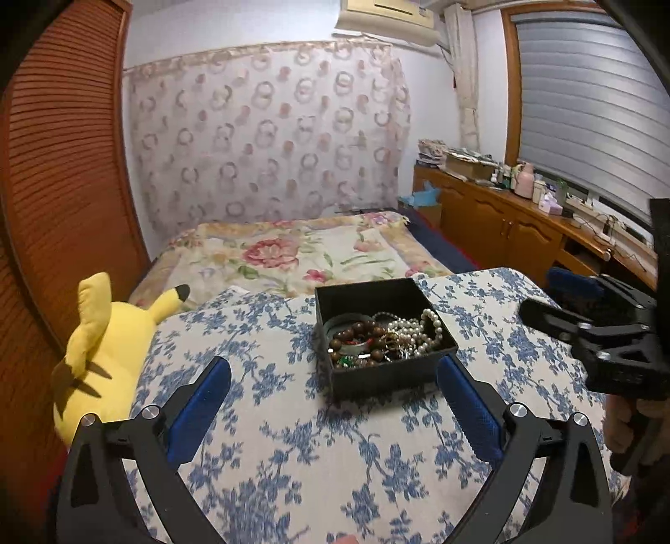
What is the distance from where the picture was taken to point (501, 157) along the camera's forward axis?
1.552 metres

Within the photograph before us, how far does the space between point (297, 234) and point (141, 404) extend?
1.139 m

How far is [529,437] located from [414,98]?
2480 millimetres

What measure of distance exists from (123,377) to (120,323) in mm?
129

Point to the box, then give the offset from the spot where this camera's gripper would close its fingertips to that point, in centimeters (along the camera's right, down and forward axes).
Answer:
(383, 379), offset (4.7, 5.5, 10.0)

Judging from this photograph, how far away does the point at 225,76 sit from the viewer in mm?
1330

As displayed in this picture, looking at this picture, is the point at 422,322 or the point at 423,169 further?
the point at 423,169

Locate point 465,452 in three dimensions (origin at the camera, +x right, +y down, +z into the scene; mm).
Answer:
(125, 161, 184)

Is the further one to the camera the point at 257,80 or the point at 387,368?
the point at 257,80

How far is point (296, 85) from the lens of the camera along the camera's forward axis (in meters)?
1.526

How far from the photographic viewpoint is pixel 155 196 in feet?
5.425

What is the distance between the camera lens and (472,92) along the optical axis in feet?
4.797

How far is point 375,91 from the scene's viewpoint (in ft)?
5.427

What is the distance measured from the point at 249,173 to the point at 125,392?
72.80 inches

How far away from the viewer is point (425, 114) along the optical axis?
1.853 meters

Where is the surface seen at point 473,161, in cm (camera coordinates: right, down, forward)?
(94.8, -84.0, 142.8)

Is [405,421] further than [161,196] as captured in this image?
No

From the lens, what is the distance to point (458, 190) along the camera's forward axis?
164.7 cm
